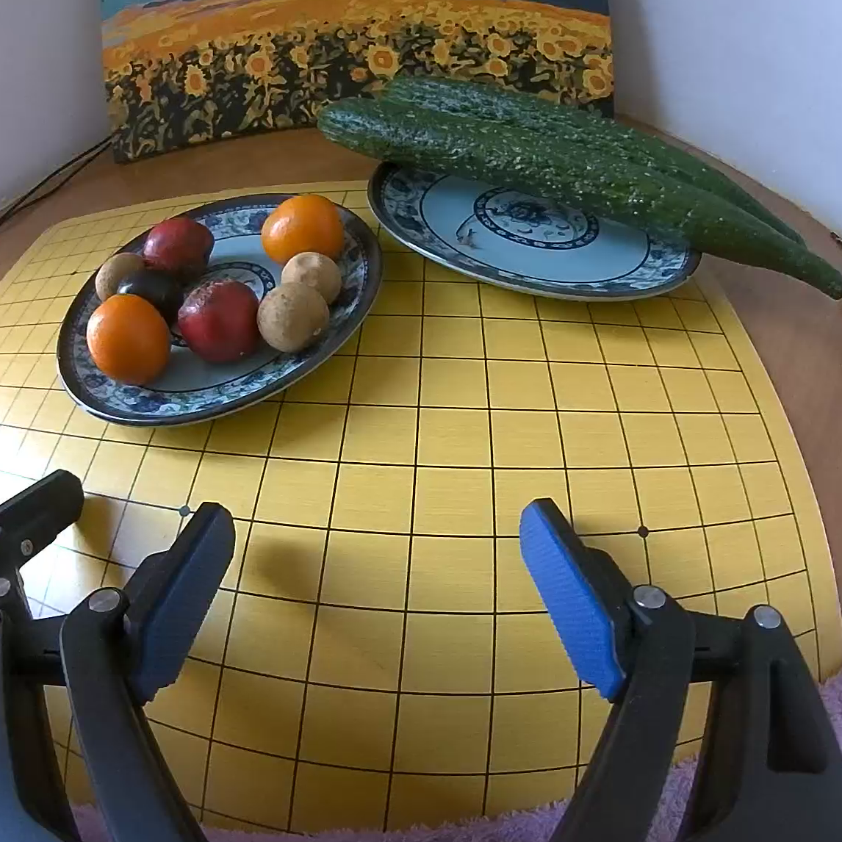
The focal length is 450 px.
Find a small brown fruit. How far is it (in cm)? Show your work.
Pixel: (294, 313)
Edge pixels: (263, 337), (320, 294)
Apparent size = √((320 − 263)² + (337 − 294)²) = 71 px
True size ≈ 2.4 cm
Distance from the camera = focal length × true size ÷ apparent size = 450 × 2.4 ÷ 71 = 15.2 cm
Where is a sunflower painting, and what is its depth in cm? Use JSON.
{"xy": [249, 11], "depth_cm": 29.2}
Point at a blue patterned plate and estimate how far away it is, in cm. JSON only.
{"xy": [502, 236], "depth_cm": 20.6}
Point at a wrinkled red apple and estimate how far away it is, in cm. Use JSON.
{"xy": [216, 316], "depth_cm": 14.5}
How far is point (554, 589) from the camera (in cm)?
8.7
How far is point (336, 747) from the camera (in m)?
0.09
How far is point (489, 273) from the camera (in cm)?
16.6
